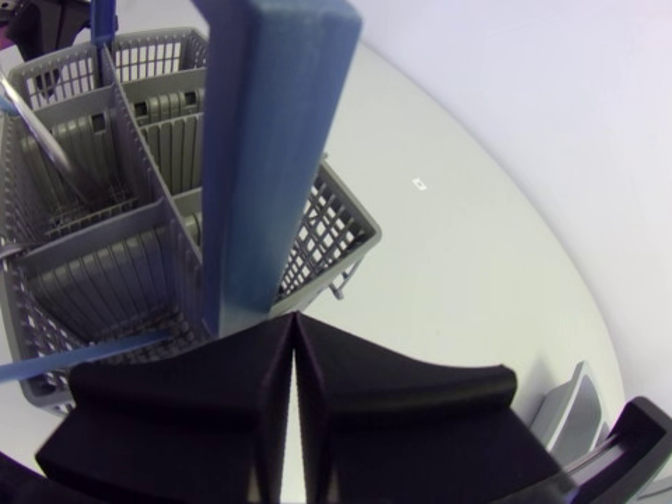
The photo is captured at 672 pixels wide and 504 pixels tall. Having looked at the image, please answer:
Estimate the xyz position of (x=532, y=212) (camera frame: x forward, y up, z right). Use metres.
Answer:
(0.492, 0.066, 0.357)

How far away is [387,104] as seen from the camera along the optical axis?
1.543ft

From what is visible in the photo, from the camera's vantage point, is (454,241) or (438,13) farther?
(438,13)

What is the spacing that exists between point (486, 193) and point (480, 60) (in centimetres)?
26.8

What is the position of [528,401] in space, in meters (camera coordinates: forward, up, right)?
(0.279, -0.166, 0.218)

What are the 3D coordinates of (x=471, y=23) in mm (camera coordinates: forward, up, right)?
(442, 416, 269)

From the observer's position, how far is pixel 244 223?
59mm

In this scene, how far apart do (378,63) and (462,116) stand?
20.1cm

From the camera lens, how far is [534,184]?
50.7cm

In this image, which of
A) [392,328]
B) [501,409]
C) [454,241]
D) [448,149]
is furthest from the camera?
[448,149]

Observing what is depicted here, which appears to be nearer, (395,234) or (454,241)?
(395,234)

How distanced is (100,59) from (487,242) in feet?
1.49

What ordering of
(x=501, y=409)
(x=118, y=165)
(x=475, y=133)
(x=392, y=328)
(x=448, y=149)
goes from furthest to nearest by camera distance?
1. (x=475, y=133)
2. (x=448, y=149)
3. (x=392, y=328)
4. (x=118, y=165)
5. (x=501, y=409)

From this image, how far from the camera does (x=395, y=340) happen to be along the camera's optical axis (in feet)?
0.84

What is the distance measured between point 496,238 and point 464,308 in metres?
0.14

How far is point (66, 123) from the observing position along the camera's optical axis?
0.431 feet

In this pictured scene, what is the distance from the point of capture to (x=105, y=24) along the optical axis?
133 mm

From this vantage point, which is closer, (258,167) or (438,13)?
(258,167)

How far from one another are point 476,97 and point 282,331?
1.998 ft

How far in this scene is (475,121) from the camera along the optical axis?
54.1 centimetres

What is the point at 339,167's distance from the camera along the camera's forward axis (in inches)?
13.35

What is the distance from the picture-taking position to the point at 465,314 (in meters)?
0.30
